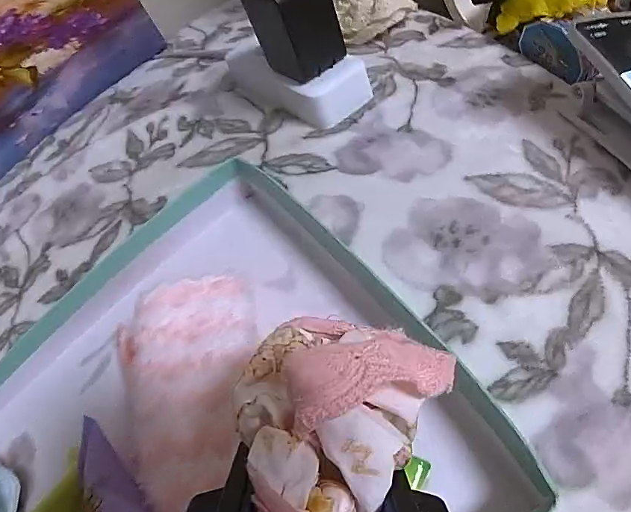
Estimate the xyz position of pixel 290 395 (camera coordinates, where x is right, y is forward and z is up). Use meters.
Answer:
(-0.006, 0.099, -0.031)

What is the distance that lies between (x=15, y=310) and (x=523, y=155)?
36.4 centimetres

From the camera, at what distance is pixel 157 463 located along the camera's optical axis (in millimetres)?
142

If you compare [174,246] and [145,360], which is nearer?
[145,360]

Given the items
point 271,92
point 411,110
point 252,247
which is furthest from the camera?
point 271,92

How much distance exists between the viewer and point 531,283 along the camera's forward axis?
0.653 feet

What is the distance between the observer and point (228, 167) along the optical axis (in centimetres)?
25.7

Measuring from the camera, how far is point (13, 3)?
33.7 cm

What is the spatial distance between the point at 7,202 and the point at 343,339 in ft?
1.41

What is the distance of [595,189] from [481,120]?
0.272 ft

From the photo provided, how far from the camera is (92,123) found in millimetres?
407

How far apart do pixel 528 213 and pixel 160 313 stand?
0.608 ft

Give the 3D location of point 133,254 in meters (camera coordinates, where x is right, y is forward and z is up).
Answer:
(-0.105, 0.252, 0.004)

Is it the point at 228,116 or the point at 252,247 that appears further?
the point at 228,116

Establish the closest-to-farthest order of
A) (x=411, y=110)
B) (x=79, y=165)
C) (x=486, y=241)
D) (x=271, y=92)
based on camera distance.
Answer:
(x=486, y=241) → (x=411, y=110) → (x=271, y=92) → (x=79, y=165)

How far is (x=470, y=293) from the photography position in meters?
0.20

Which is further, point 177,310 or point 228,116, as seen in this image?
point 228,116

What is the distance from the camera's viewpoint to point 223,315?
0.19 metres

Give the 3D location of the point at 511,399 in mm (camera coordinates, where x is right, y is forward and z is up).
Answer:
(83, 173, -58)

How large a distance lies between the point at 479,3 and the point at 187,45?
293mm

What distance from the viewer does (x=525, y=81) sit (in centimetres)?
27.7

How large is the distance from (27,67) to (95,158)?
0.16 meters

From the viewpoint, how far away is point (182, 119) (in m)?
0.35
